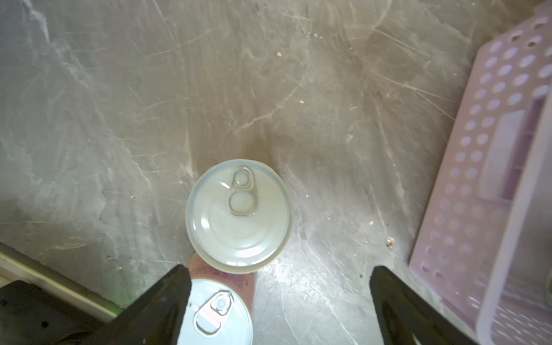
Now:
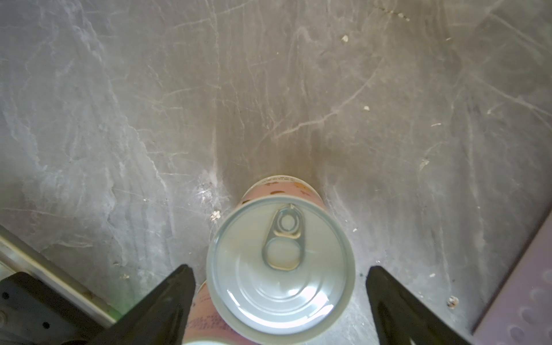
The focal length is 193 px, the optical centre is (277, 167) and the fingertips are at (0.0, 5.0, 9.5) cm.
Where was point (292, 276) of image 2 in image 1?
[250, 218]
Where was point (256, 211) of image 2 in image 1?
[218, 175]
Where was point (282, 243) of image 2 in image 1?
[240, 195]
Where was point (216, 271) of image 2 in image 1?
[194, 224]
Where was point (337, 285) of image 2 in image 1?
[284, 219]
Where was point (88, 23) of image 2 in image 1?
[75, 59]
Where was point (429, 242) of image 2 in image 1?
[364, 197]
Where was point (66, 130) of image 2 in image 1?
[58, 146]
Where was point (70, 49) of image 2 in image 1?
[60, 81]
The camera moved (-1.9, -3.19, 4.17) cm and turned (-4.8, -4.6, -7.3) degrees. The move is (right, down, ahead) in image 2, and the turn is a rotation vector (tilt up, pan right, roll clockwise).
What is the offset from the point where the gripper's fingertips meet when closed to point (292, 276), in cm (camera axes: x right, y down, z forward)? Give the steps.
Same point in image 1: (250, 218)
Lens distortion: small
With the camera's turn undone = (250, 218) rotated by (4.8, 4.6, 7.3) degrees = (261, 198)
Shift in y = 198 - 276 = -78 px
Pixels from centre = 198 - 167 = 31 px
Depth = (focal length * move down - pixels from centre * move ahead) / shift = (193 * (-3.19) - 31 * 4.17) / (-78) = (-615.67 - 129.27) / (-78) = -744.94 / (-78) = 9.6 cm
Right of the camera ~ 0.7 cm
Down from the camera ~ 5.1 cm
Offset = (right, down, depth) - fingertips = (0.7, 5.1, 9.6) - (0.0, 5.0, 9.5) = (0.7, 0.1, 0.1) cm
Would closing now pinch that exact spot? yes
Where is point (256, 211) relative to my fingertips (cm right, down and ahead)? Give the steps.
Same point in image 1: (218, 175)
Lens distortion: small
With the camera's turn undone = (218, 175) rotated by (4.8, 4.6, 7.3) degrees = (235, 152)
Shift in y = 152 - 211 = -59 px
Pixels from centre = 152 - 167 = -15 px
Depth = (focal length * move down - pixels from centre * move ahead) / shift = (193 * (-3.19) - (-15) * 4.17) / (-59) = (-615.67 - (-62.55)) / (-59) = -553.12 / (-59) = 9.4 cm
Right of the camera = (x - centre x) * depth / focal length = (256 - 277) * 9.4 / 193 = -1.0 cm
Down from the camera = (y - centre y) * depth / focal length = (211 - 167) * 9.4 / 193 = 2.1 cm
Offset = (right, down, depth) - fingertips = (-1.0, 2.1, 9.4) - (0.0, 5.0, 9.5) = (-1.0, -2.9, -0.1) cm
Would closing now pinch that exact spot? no
